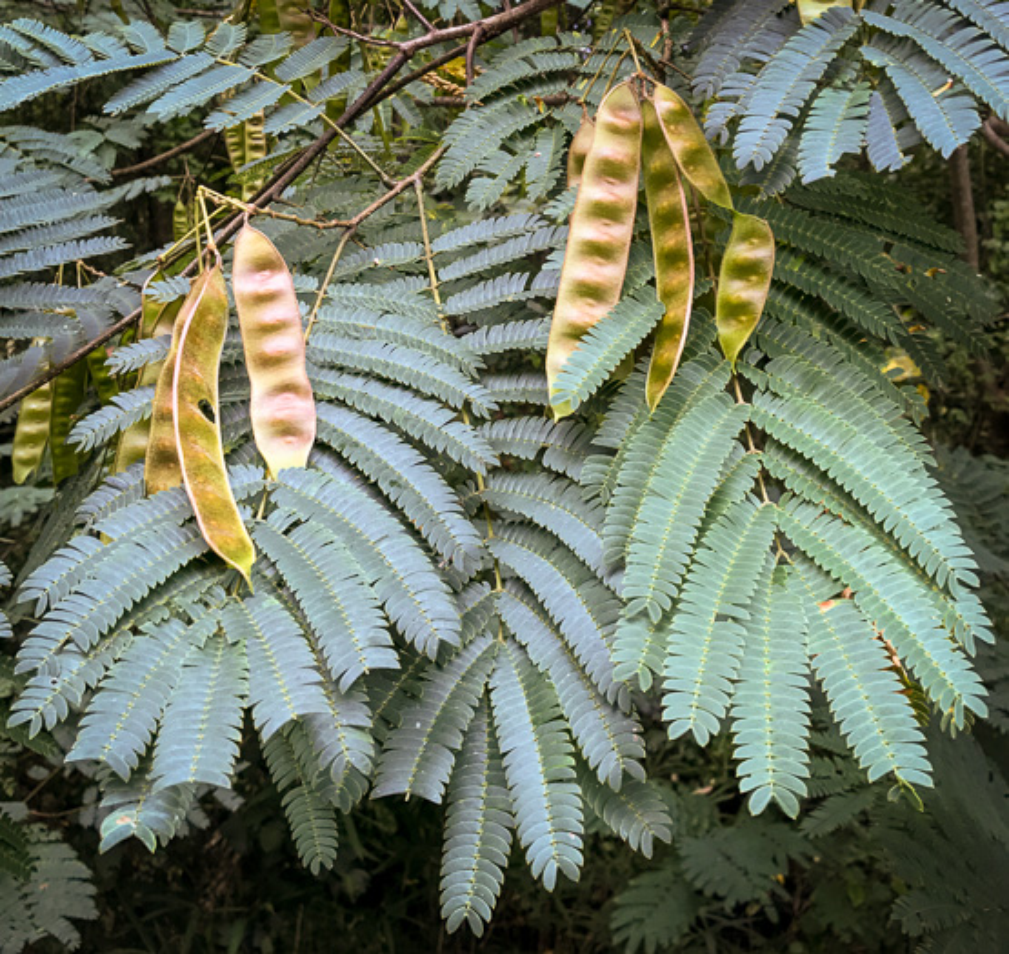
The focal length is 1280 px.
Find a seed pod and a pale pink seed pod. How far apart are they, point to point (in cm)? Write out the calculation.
Seed pod: at (599, 229), depth: about 53.7 cm
Pale pink seed pod: at (273, 353), depth: about 54.7 cm
Difference across the image: about 14.7 cm
Depth difference = 54.7 - 53.7 = 1.0 cm
Total distance = sqrt(difference across the image^2 + depth difference^2) = sqrt(14.7^2 + 1.0^2) = 14.7 cm
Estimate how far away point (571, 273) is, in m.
0.536
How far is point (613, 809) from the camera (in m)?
0.476
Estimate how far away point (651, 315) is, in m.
0.526
